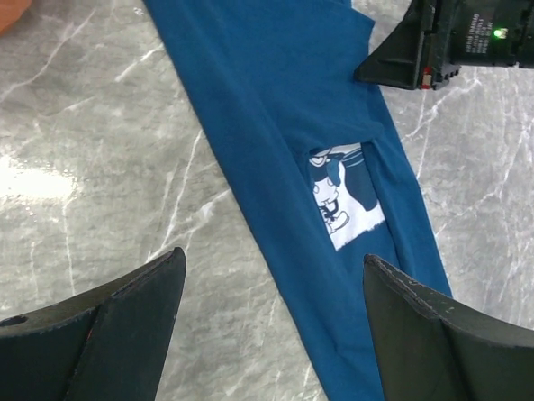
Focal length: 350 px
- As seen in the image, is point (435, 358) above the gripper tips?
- no
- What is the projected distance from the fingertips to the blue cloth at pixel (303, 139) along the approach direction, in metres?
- ~0.223 m
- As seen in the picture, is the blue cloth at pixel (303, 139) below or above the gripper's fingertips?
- above
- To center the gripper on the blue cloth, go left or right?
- right
